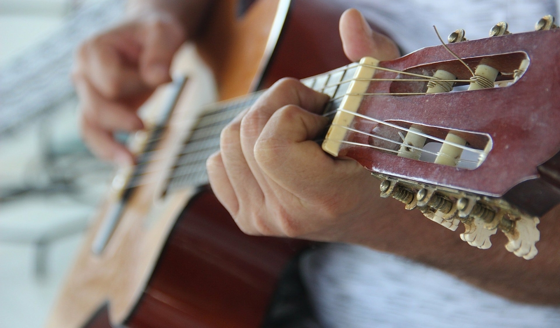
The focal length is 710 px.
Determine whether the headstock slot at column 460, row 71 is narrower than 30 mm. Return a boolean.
True
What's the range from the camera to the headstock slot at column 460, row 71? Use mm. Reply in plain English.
Depth: 374 mm.
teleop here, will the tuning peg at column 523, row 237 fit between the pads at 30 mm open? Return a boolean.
True
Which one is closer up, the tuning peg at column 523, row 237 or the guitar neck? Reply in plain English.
The tuning peg is nearer the lens.
